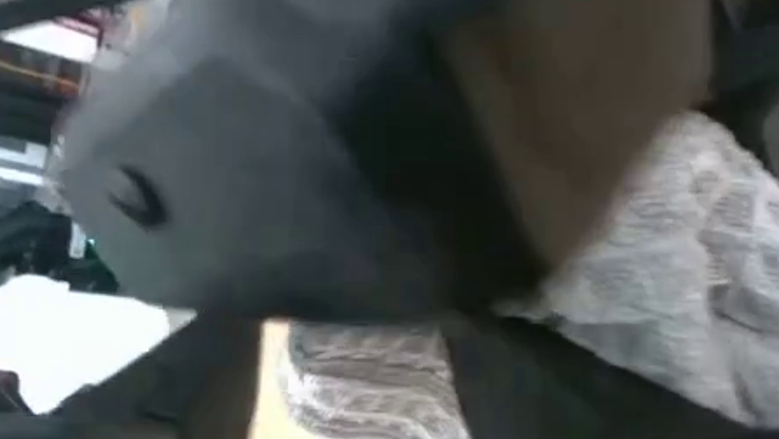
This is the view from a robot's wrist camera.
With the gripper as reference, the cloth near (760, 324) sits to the right.
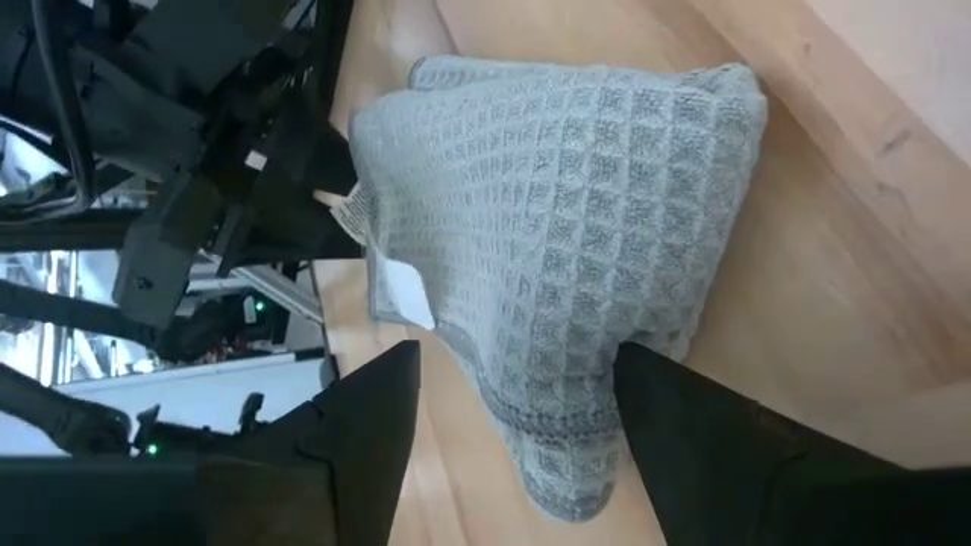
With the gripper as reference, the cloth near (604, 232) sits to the right.
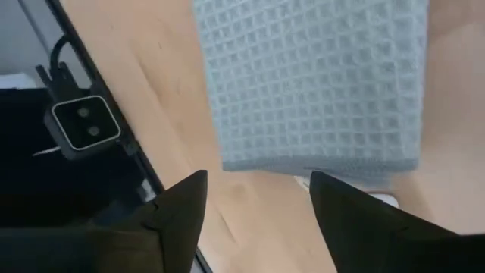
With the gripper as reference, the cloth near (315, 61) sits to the right.
